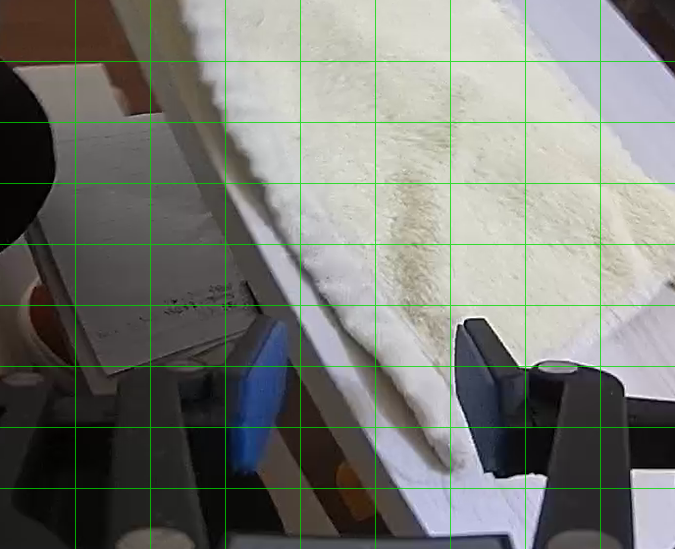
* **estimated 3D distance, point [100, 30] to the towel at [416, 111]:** 102.1 centimeters
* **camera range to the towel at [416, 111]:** 27.9 centimeters
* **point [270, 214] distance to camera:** 22.1 centimeters
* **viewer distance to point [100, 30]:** 113.9 centimeters
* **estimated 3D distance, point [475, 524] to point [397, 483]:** 2.4 centimeters
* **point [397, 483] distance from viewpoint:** 18.9 centimeters
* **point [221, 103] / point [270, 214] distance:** 4.1 centimeters
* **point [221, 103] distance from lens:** 22.9 centimeters
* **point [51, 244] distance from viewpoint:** 54.1 centimeters
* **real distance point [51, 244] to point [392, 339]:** 41.4 centimeters
